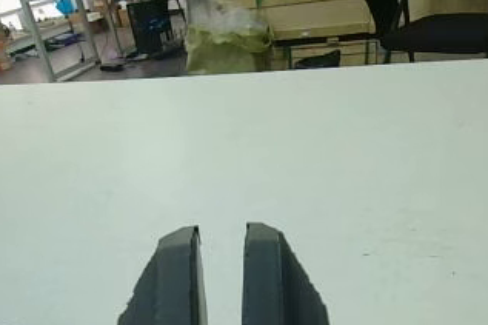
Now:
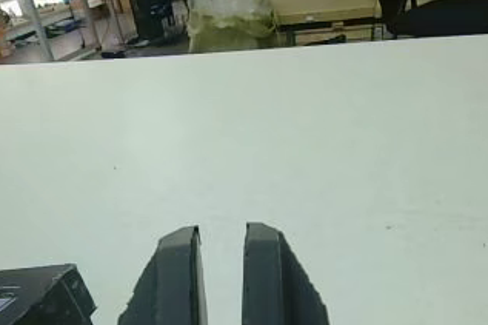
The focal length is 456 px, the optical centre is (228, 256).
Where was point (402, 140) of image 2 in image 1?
[392, 165]
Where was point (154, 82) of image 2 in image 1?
[153, 103]
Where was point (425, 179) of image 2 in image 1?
[413, 204]
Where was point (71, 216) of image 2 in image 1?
[73, 239]
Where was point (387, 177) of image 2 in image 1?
[377, 202]
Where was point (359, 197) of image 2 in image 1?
[350, 222]
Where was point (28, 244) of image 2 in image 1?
[31, 266]
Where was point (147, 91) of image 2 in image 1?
[145, 112]
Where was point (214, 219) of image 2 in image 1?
[211, 243]
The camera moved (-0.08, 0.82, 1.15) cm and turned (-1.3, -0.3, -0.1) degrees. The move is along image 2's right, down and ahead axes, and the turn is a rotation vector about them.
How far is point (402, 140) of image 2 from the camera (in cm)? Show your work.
In image 1: (392, 165)
Lens distortion: small
Without the rotation = (392, 165) rotated by (1.3, 0.3, 0.1) degrees = (396, 154)
Parallax in y = 154 - 140 = 14 px
Pixels from centre = 154 - 256 = -102 px
Depth = (focal length · move down - pixels from centre · move ahead) / parallax = (456 · 0.82 - (-102) · 1.15) / 14 = (373.92 - (-117.3)) / 14 = 491.22 / 14 = 35.1 cm
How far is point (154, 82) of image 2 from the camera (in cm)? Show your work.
In image 1: (153, 103)
Lens distortion: small
Without the rotation = (153, 103) rotated by (1.3, 0.3, 0.1) degrees = (155, 91)
Parallax in y = 91 - 82 = 9 px, too small to triangulate
Depth ≈ 61.7 cm
